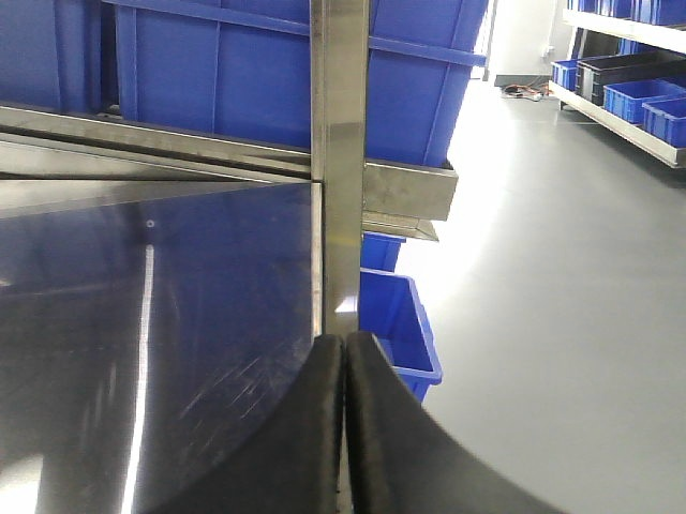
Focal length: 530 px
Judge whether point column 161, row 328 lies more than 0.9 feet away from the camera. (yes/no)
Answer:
yes
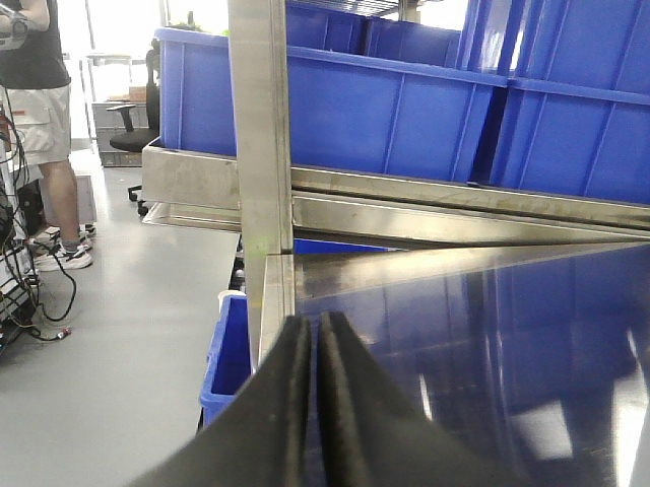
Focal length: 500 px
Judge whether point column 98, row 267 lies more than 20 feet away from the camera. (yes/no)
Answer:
no
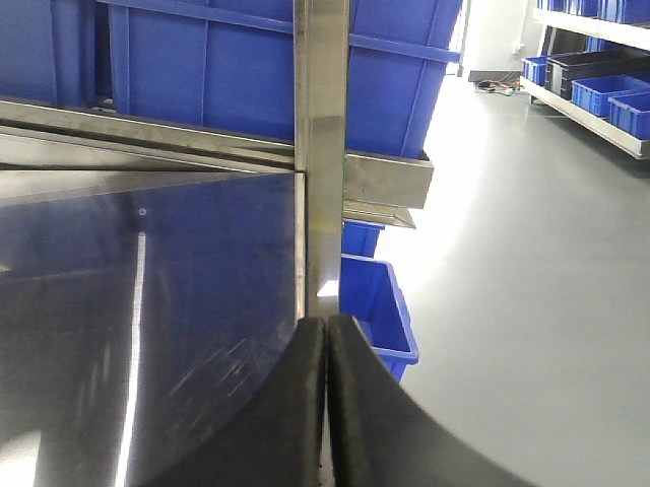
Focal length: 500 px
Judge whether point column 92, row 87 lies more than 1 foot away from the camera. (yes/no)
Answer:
yes
